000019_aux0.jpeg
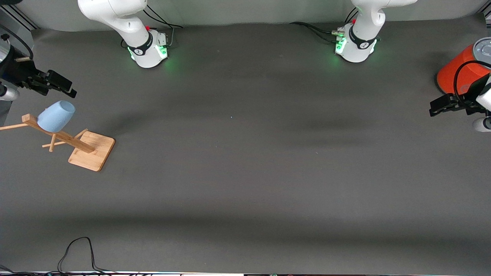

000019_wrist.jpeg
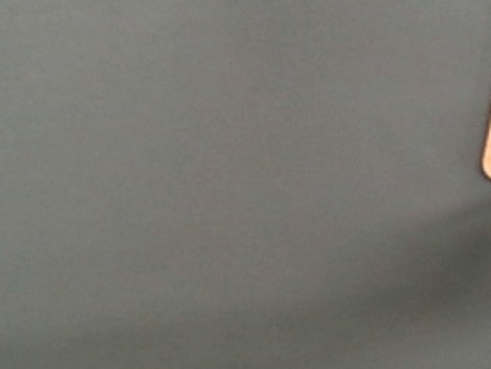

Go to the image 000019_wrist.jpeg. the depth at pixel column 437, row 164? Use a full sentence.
Relative to the camera, pixel column 437, row 164 sits at a depth of 572mm.
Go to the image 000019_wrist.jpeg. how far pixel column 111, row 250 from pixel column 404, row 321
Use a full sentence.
The Euclidean distance from pixel column 111, row 250 to pixel column 404, row 321 measures 268mm.
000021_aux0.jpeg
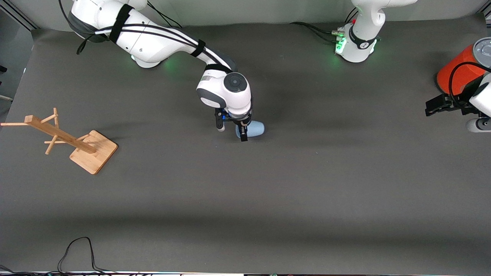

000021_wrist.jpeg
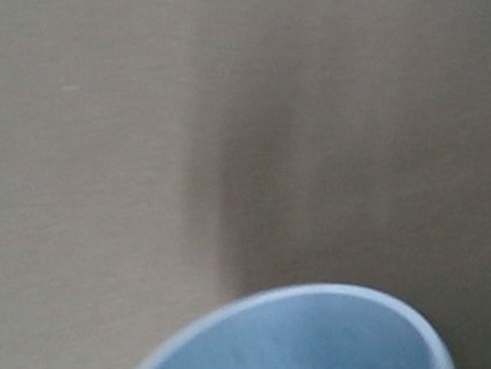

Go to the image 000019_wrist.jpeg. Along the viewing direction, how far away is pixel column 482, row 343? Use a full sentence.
The depth of pixel column 482, row 343 is 592mm.
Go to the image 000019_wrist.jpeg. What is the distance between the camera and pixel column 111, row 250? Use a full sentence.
The estimated depth of pixel column 111, row 250 from the camera is 634mm.
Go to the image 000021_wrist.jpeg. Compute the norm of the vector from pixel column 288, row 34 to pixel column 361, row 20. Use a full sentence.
Measured in 3D, the distance from pixel column 288, row 34 to pixel column 361, row 20 is 21mm.
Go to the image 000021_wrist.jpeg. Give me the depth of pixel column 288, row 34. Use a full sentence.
The scene depth at pixel column 288, row 34 is 196mm.
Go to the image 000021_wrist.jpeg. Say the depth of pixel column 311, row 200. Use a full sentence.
The camera sees pixel column 311, row 200 at a depth of 202mm.
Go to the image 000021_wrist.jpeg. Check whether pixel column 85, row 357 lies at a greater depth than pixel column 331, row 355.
yep
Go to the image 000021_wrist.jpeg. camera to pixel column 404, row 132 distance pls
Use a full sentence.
The estimated depth of pixel column 404, row 132 from the camera is 195mm.
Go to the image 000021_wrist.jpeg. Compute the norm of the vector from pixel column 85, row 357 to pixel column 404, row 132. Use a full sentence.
Pixel column 404, row 132 lies at a distance from pixel column 85, row 357 of about 120mm.
